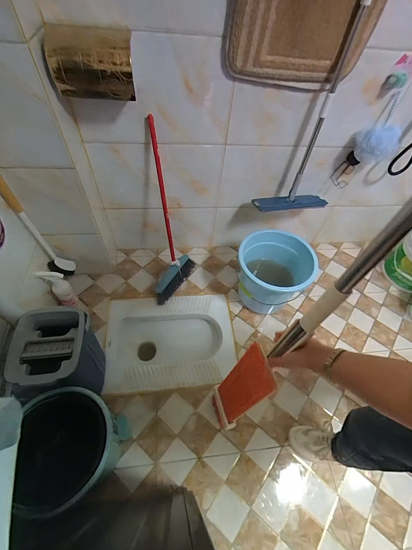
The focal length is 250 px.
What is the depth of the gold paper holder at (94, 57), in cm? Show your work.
Edges: (43, 57), (131, 57)
True size ≈ 23.7 cm
Apparent size = 131 - 43 = 88 px
Distance from the camera = focal length * true size / apparent size = 250 * 23.7 / 88 = 67.3 cm
